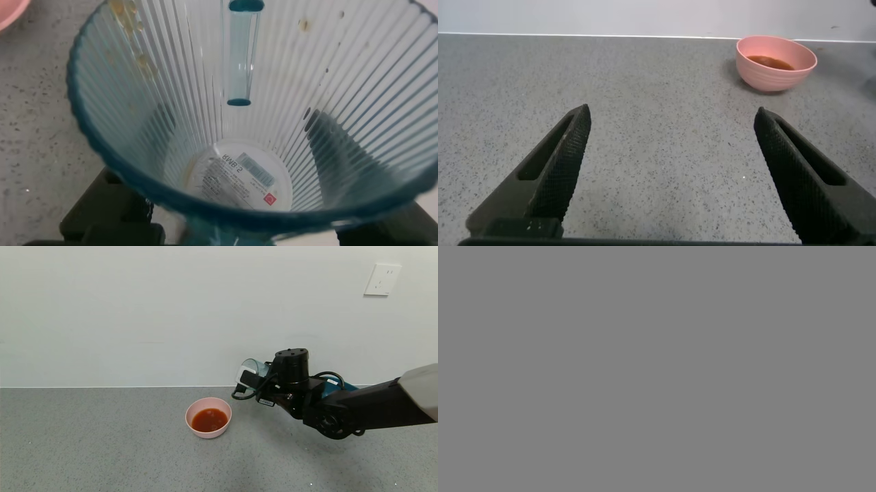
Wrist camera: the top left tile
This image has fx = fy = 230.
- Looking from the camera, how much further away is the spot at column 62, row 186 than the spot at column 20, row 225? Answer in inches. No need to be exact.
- It's 1 in deeper.
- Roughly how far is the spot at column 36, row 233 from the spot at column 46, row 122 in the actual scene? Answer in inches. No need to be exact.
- About 4 in apart.
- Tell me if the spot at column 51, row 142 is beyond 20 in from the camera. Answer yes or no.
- no
